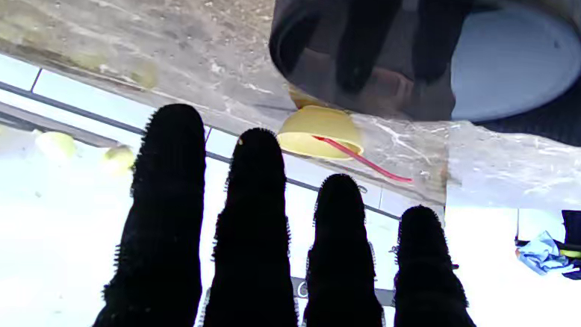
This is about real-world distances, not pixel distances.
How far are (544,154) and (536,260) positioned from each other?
73.25 inches

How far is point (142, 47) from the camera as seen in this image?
373 mm

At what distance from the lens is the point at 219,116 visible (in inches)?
21.16

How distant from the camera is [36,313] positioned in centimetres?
55.0

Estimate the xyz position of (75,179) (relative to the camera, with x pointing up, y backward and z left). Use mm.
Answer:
(-19, -577, 279)

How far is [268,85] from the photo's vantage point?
400 millimetres

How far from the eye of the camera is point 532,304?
193.1 centimetres

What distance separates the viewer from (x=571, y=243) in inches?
77.78

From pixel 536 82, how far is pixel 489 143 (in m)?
0.383

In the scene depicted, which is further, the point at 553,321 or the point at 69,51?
the point at 553,321

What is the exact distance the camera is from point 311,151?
18.64 inches

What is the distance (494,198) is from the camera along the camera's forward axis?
75.0 centimetres

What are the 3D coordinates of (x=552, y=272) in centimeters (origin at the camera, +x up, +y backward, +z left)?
(-56.3, -199.6, -134.4)

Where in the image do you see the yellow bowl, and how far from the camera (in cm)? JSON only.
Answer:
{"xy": [321, 131], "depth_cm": 41.7}

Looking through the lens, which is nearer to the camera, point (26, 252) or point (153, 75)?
point (153, 75)

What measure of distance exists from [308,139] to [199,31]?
164mm

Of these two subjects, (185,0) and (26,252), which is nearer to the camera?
(185,0)

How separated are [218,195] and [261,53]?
38.4 cm
